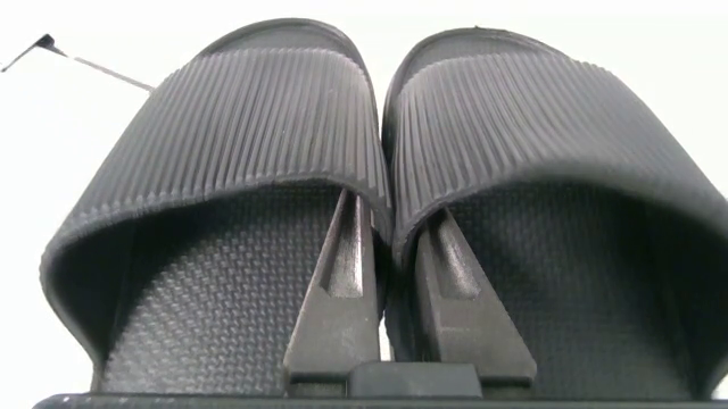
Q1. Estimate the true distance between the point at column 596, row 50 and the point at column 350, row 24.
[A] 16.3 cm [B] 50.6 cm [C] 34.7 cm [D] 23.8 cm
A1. D

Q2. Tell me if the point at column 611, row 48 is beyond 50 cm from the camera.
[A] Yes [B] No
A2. B

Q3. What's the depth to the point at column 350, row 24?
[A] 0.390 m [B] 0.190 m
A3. A

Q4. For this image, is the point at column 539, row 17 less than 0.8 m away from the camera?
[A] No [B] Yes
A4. B

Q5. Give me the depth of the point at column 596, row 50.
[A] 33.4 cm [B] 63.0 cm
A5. A

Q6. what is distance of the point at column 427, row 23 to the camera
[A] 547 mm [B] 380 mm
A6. B

